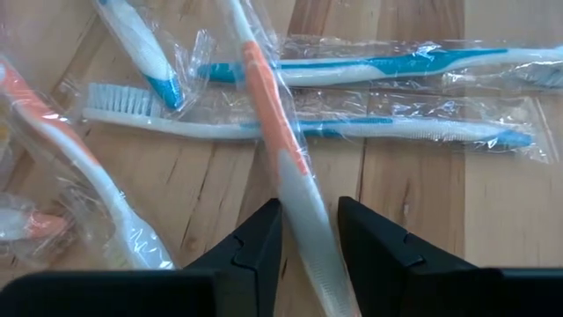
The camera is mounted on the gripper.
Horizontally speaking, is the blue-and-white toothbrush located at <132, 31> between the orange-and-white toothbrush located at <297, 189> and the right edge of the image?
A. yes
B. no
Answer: B.
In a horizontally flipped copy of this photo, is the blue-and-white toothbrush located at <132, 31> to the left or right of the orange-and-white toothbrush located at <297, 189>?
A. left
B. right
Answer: B.
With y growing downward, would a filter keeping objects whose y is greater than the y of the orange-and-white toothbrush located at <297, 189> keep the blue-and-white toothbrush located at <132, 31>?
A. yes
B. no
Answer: B.
